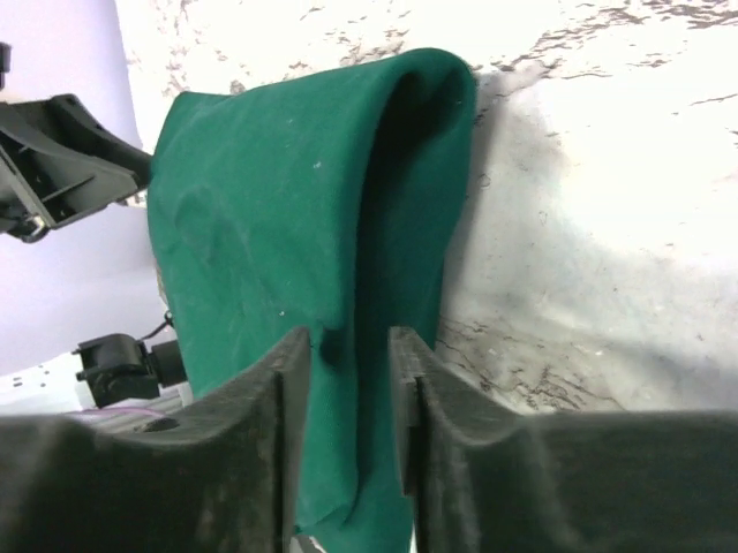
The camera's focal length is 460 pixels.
**Question:** Measure the gap from the fingertips to the green cloth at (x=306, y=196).
**Answer:** The straight-line distance between the gripper tips and the green cloth is 4.8 cm.

